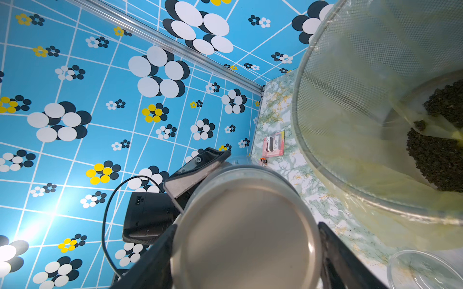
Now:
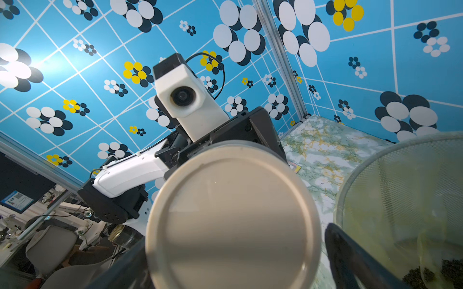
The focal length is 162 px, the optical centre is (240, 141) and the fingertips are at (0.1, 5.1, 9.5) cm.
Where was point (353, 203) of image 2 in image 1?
[310, 123]
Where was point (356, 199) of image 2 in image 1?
[312, 119]
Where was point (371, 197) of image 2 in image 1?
[325, 106]
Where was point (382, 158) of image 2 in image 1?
[305, 71]
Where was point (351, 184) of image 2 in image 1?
[296, 110]
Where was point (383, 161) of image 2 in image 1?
[307, 73]
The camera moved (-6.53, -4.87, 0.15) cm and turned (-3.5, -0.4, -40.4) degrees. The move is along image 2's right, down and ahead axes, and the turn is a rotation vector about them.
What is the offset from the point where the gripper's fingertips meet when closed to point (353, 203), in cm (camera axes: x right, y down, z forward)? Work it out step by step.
Match in image 1: (310, 123)
Lens distortion: small
Corrected for the turn = (310, 123) rotated by (3.5, 0.4, 40.4) degrees = (310, 164)
Parallax in x = 310 - 353 = -43 px
Pixels from centre = 310 - 240 = 70 px
Depth = (focal length * move right - pixels from centre * move ahead) / parallax = (162 * (-6.53) - 70 * 0.15) / (-43) = (-1057.86 - 10.5) / (-43) = -1068.36 / (-43) = 24.8 cm
Right of the camera ≈ 17.2 cm
Down from the camera ≈ 8.9 cm
Offset = (right, down, depth) - fingertips = (17.2, 8.9, 24.8) - (0.1, 5.1, 9.5) = (17.1, 3.8, 15.3) cm
Would closing now pinch that exact spot? no
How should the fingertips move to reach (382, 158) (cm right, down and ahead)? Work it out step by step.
Match in image 1: (305, 71)
Lens distortion: small, but non-square pixels can throw off triangulation
Depth by eye ≈ 24.9 cm
Right of the camera = (x - centre x) * depth / focal length = (382 - 240) * 24.9 / 162 = 21.8 cm
Down from the camera = (y - centre y) * depth / focal length = (158 - 141) * 24.9 / 162 = 2.6 cm
Offset = (right, down, depth) - fingertips = (21.8, 2.6, 24.9) - (0.1, 5.1, 9.5) = (21.7, -2.5, 15.4) cm
Would closing now pinch that exact spot? no
